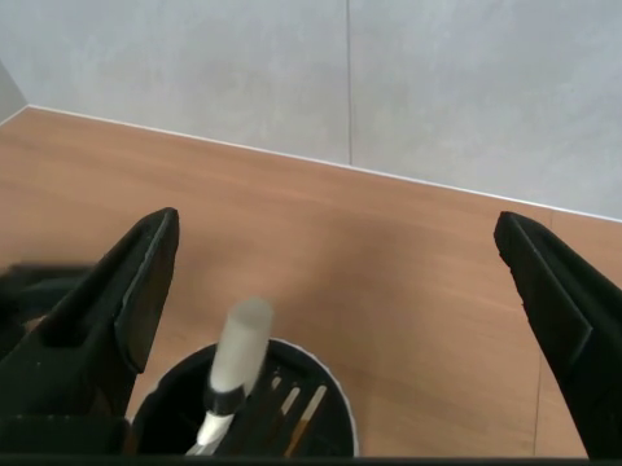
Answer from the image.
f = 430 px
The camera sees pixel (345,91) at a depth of 24.5 in.
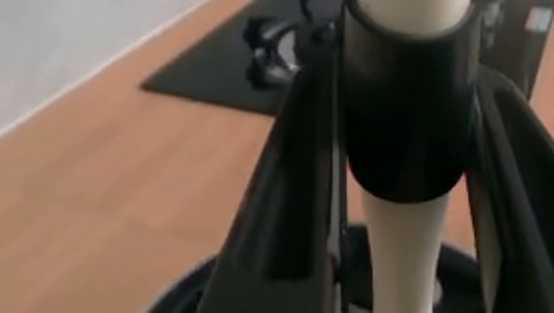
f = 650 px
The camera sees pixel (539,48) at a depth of 29.6 in.
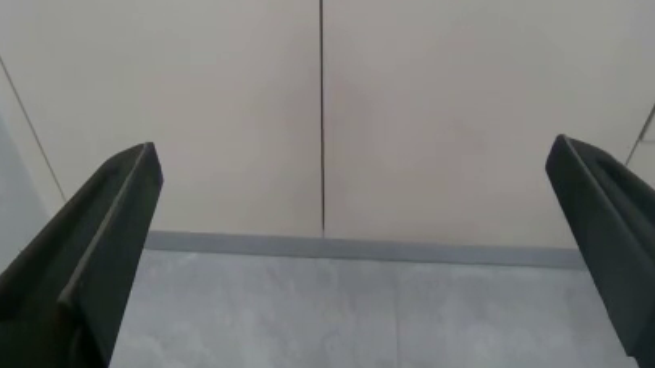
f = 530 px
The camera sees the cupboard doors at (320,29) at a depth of 24.2 in.
